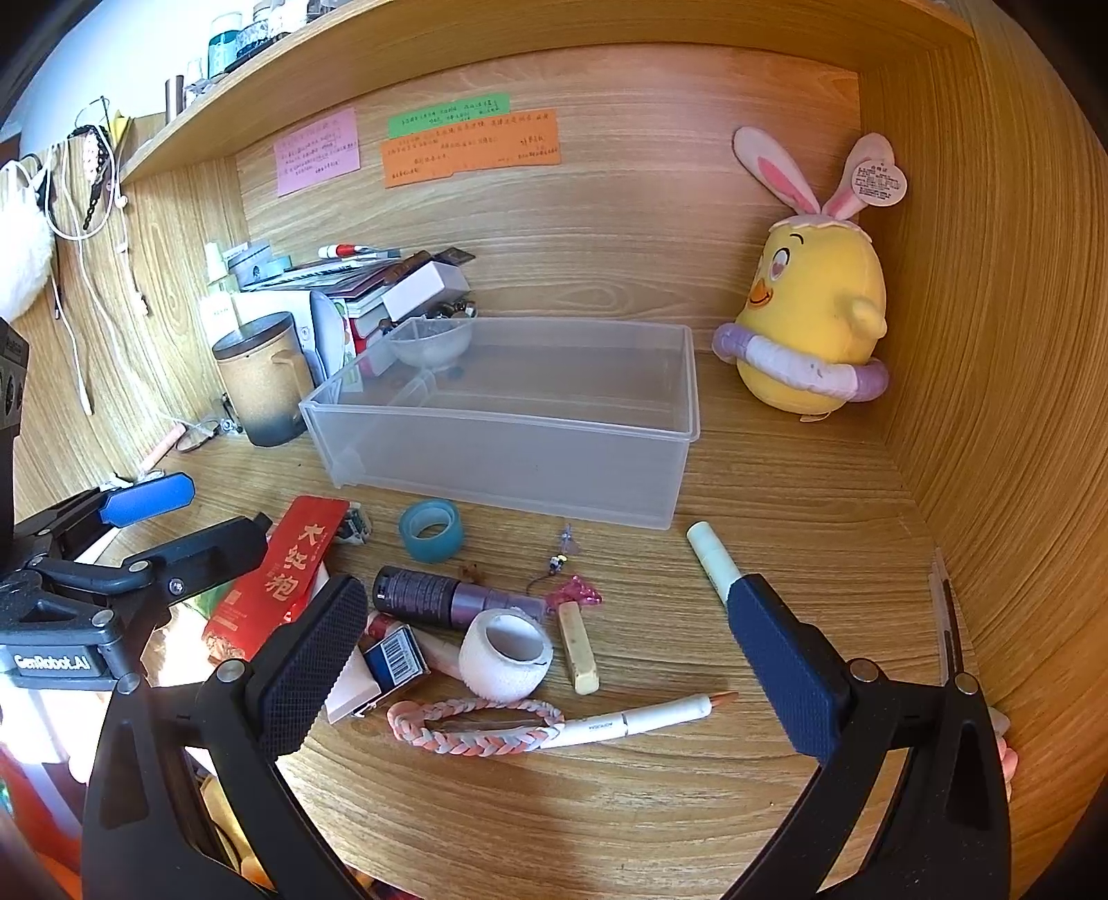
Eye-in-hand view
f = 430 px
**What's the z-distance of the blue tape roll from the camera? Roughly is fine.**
about 10 inches

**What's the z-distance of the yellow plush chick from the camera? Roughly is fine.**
about 10 inches

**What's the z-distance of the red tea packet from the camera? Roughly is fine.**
about 8 inches

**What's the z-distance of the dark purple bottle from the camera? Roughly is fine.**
about 8 inches

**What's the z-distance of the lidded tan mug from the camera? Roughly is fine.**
about 13 inches

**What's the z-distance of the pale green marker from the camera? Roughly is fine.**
about 8 inches

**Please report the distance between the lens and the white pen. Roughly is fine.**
about 6 inches

